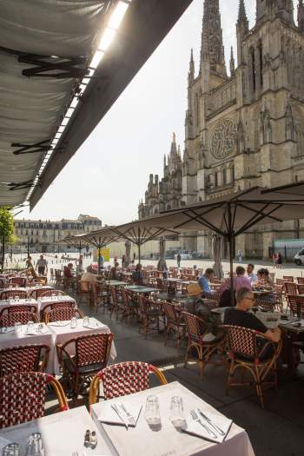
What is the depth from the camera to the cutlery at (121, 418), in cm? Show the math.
Edges: (112, 404), (128, 427)
Actual size across the view ≈ 20.3 cm
Size in the image = √((128 − 112)² + (427 − 404)²) = 28 px
Focal length ≈ 290 px
Distance = focal length × actual size ÷ size in the image = 290 × 20.3 ÷ 28 = 210.2 cm
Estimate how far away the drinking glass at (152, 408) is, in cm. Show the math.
Edges: (150, 395), (153, 425)
Actual size across the view ≈ 21.7 cm
Size in the image = √((153 − 150)² + (425 − 395)²) = 30 px
Distance = focal length × actual size ÷ size in the image = 290 × 21.7 ÷ 30 = 209.8 cm
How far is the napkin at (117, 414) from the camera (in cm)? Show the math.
Edges: (100, 412), (139, 417)
Actual size across the view ≈ 28.7 cm
Size in the image = √((139 − 100)² + (417 − 412)²) = 39 px
Distance = focal length × actual size ÷ size in the image = 290 × 28.7 ÷ 39 = 213.4 cm
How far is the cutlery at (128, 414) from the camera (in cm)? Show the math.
Edges: (119, 404), (134, 426)
Actual size across the view ≈ 19.5 cm
Size in the image = √((134 − 119)² + (426 − 404)²) = 27 px
Distance = focal length × actual size ÷ size in the image = 290 × 19.5 ÷ 27 = 209.4 cm
